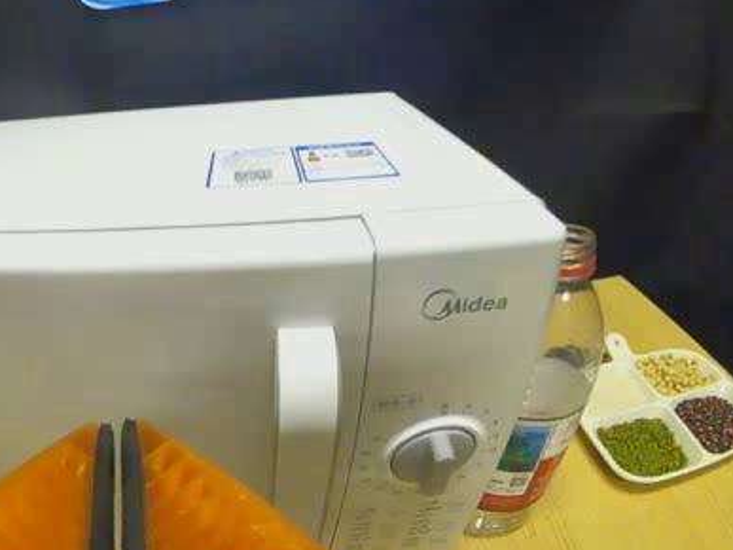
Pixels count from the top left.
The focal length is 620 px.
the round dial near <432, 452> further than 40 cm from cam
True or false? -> False
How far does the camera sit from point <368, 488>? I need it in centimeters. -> About 27.2 cm
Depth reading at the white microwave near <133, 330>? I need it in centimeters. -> About 20.4 cm
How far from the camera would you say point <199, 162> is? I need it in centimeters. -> About 28.7 cm
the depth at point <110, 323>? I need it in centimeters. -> About 20.1 cm
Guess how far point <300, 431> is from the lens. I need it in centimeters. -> About 21.2 cm
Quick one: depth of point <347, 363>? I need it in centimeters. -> About 22.7 cm
